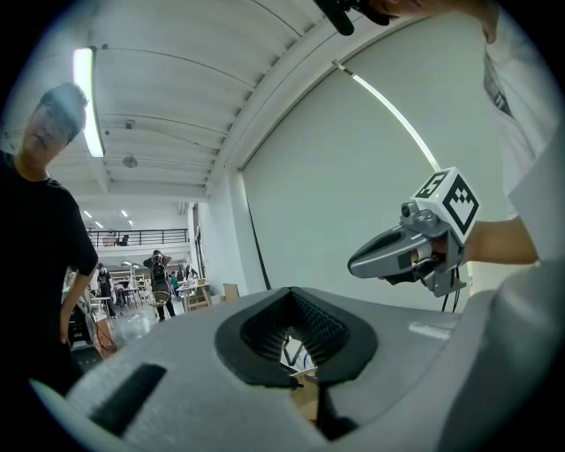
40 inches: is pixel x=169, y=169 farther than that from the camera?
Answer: yep
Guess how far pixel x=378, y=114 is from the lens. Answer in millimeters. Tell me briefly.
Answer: In camera coordinates, pixel x=378, y=114 has a depth of 614 millimeters.
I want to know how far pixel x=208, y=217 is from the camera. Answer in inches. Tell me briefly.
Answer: Along the camera's viewing axis, pixel x=208, y=217 is 100.7 inches out.
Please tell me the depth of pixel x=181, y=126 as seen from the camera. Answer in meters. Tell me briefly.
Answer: The distance from the camera to pixel x=181, y=126 is 1.161 meters.
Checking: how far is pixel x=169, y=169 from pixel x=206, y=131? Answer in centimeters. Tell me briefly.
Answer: The actual distance between pixel x=169, y=169 and pixel x=206, y=131 is close to 100.0 centimeters.
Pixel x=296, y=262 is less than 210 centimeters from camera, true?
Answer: yep
